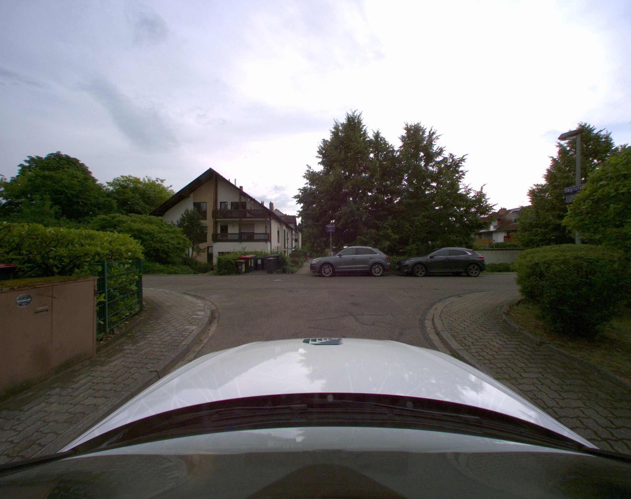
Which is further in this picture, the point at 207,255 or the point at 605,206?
the point at 207,255

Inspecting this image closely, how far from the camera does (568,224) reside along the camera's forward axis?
278cm

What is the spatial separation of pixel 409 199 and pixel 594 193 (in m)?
15.6

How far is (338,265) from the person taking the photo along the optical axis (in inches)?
489

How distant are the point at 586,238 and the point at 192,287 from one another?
1093 centimetres

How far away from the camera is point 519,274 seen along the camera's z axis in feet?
13.5

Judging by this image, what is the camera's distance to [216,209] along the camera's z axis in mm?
29815

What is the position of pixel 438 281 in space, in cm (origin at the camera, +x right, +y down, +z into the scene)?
(535, 135, 1036)

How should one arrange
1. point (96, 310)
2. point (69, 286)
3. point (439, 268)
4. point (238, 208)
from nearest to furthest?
point (69, 286) < point (96, 310) < point (439, 268) < point (238, 208)

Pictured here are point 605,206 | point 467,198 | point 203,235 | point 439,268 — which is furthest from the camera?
point 203,235

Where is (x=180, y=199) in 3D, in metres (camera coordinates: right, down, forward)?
(-16.85, -6.16, 30.17)

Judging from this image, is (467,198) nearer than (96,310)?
No

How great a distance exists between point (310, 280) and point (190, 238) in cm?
1797

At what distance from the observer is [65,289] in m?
2.90

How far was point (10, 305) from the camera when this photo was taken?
2.38m

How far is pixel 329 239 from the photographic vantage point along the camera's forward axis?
18.3 m

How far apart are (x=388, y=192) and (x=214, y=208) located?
20.8m

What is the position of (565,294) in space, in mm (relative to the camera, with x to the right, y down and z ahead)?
(3949, 704, 3740)

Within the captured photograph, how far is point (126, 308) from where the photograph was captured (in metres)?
4.32

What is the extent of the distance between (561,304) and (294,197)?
56.1ft

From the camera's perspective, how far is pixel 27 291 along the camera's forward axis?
2.51 metres

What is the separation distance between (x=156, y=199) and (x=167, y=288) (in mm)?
39865

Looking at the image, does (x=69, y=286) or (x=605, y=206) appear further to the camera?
(x=69, y=286)
